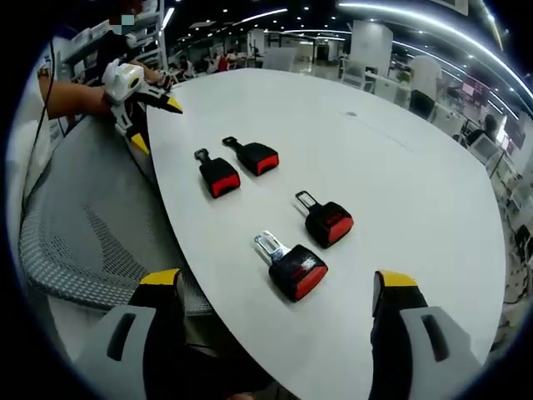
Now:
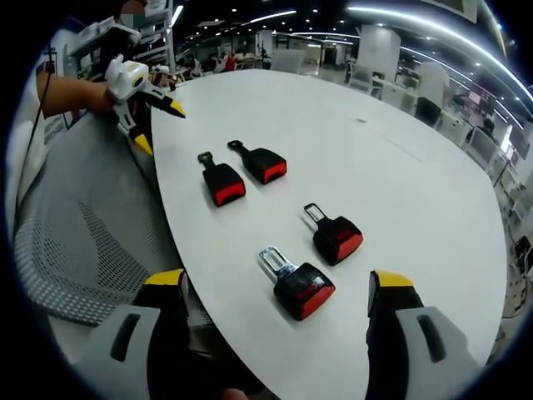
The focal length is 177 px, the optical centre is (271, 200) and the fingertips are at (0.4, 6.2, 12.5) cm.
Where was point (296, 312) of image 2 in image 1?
[290, 293]
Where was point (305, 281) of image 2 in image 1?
[298, 262]
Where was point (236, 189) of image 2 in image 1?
[231, 181]
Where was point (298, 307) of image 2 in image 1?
[292, 287]
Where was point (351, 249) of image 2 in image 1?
[343, 232]
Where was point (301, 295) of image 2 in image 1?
[294, 275]
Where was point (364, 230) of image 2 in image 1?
[354, 214]
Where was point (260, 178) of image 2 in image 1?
[253, 170]
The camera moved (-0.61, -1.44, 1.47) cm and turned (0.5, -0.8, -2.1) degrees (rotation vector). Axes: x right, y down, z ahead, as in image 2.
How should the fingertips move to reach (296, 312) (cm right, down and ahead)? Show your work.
Same point in image 1: (290, 293)
Lens distortion: too large to triangulate
Depth ≈ 15.4 cm
Right of the camera ≈ 2.6 cm
Down from the camera ≈ 11.5 cm
From the fingertips = (right, down, depth) - fingertips = (2.6, 11.5, 15.4) - (0.4, 6.2, 12.5) = (2.2, 5.3, 2.9) cm
Would the fingertips close on that exact spot? no
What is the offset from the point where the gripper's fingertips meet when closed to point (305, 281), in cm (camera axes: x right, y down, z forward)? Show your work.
Same point in image 1: (298, 262)
Lens distortion: too large to triangulate
Depth ≈ 16.5 cm
Right of the camera ≈ 3.5 cm
Down from the camera ≈ 8.2 cm
From the fingertips = (right, down, depth) - fingertips = (3.5, 8.2, 16.5) - (0.4, 6.2, 12.5) = (3.1, 2.0, 4.0) cm
Would the fingertips close on that exact spot? no
